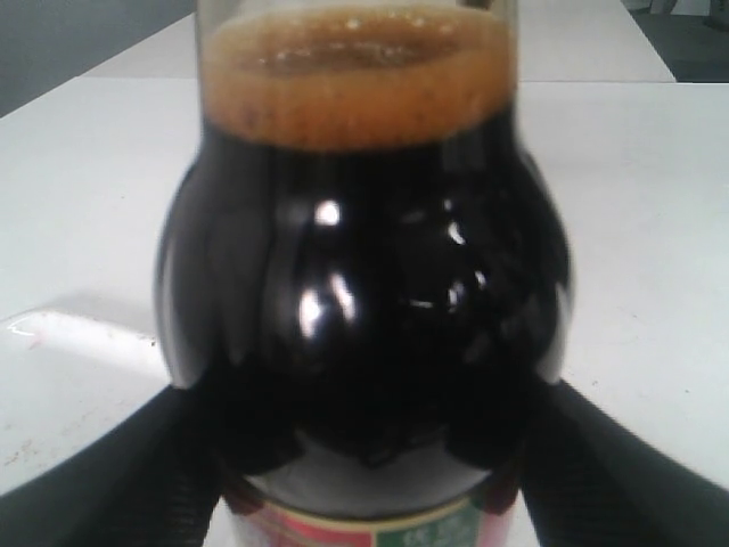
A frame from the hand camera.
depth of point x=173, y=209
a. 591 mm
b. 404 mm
b

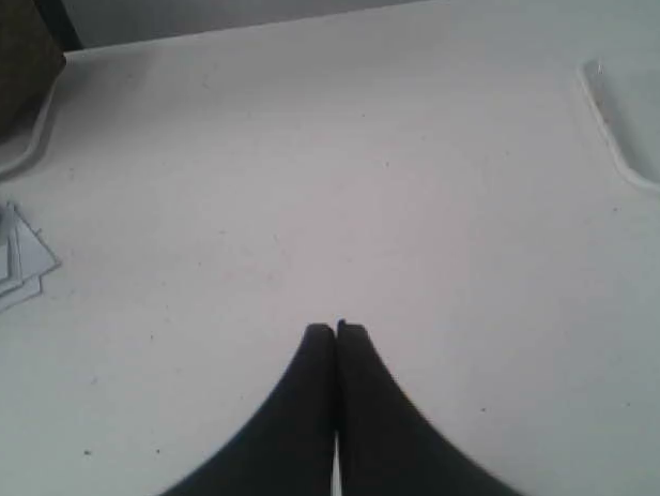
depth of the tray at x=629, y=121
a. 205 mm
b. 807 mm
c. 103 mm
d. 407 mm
d

